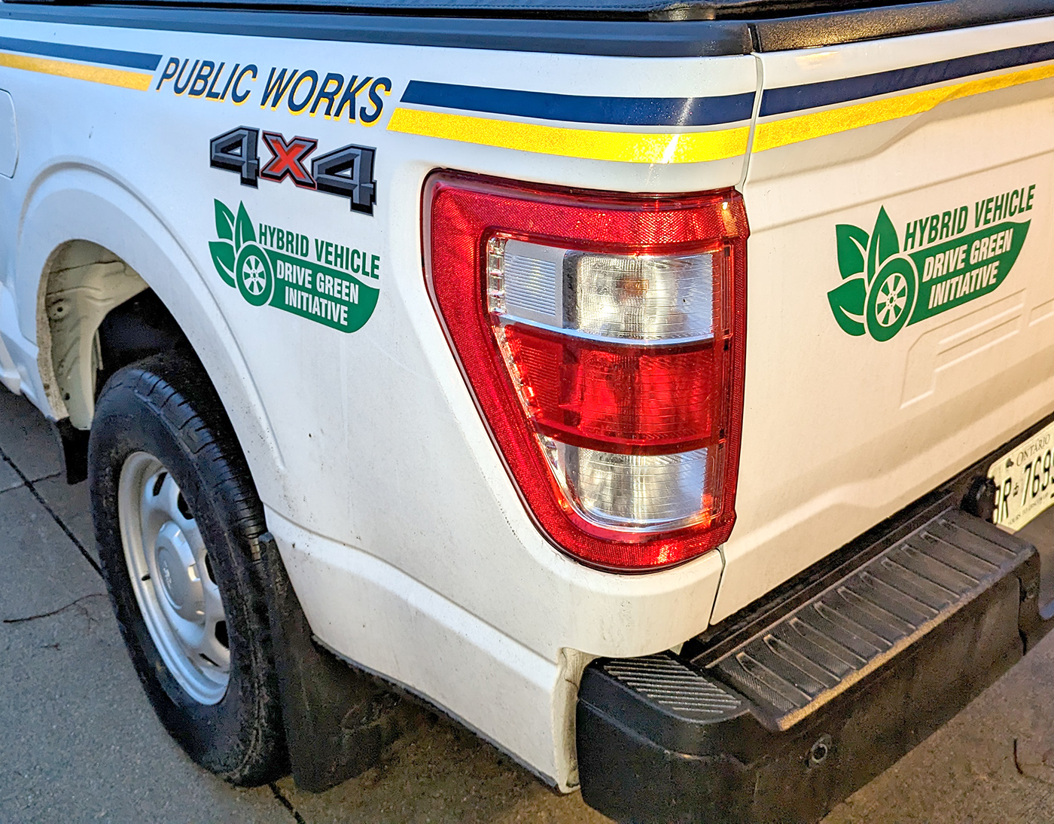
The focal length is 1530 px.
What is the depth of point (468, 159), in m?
1.761
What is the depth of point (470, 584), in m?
1.906
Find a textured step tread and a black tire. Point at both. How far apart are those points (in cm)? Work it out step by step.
Textured step tread: at (867, 616), depth ≈ 202.0 cm
Black tire: at (231, 547), depth ≈ 221.6 cm
Gap in the image plane ≈ 88.3 cm
Depth gap = 221.6 - 202.0 = 19.6 cm
Distance = √(gap in the image plane² + depth gap²) = √(88.3² + 19.6²) = 90.4 cm
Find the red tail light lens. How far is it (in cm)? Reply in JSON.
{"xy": [601, 357], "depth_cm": 174.0}
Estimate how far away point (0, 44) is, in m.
2.721
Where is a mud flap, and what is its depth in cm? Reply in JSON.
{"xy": [323, 694], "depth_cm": 228.1}
